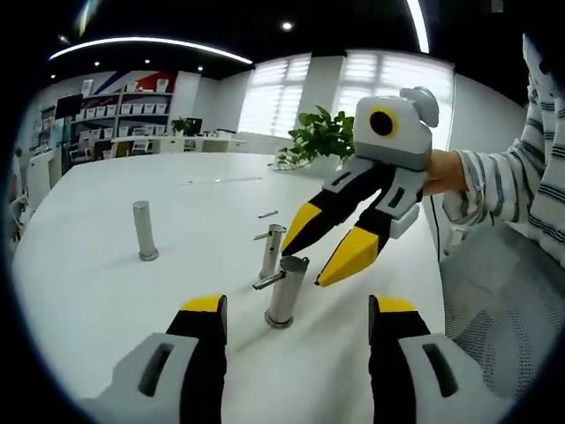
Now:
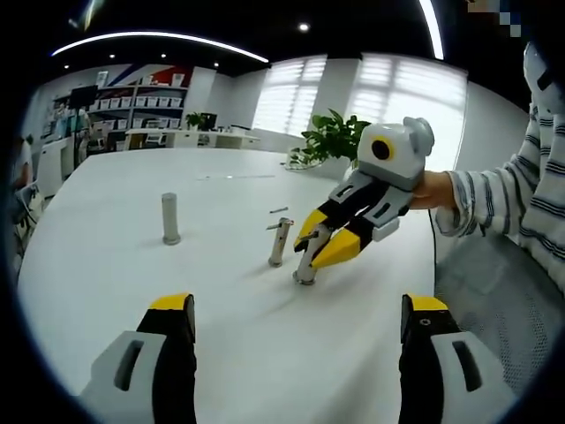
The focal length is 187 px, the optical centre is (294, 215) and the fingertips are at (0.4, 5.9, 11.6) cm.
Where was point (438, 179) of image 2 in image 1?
[447, 159]
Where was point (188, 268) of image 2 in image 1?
[167, 287]
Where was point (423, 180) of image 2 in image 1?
[431, 160]
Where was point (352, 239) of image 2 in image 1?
[369, 240]
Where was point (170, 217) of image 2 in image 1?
[145, 228]
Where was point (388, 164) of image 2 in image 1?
[392, 141]
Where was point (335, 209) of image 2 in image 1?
[330, 201]
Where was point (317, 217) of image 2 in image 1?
[308, 212]
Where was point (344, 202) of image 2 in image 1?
[342, 192]
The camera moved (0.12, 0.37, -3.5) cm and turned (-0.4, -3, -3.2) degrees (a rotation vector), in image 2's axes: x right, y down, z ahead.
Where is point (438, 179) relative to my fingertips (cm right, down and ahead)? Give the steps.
Same point in image 1: (447, 159)
Lens distortion: too large to triangulate
Estimated depth ≈ 18.8 cm
Right of the camera ≈ 18.7 cm
Down from the camera ≈ -4.7 cm
Offset = (right, down, depth) − fingertips = (18.7, -4.7, 18.8) − (0.4, 5.9, 11.6) = (18.3, -10.6, 7.2) cm
Between the fingers? no
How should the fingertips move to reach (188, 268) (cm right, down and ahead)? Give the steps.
Same point in image 1: (167, 287)
Lens distortion: too large to triangulate
Estimated depth ≈ 18.0 cm
Right of the camera ≈ -12.0 cm
Down from the camera ≈ 6.0 cm
Offset = (right, down, depth) − fingertips = (-12.0, 6.0, 18.0) − (0.4, 5.9, 11.6) = (-12.4, 0.1, 6.4) cm
Between the fingers? no
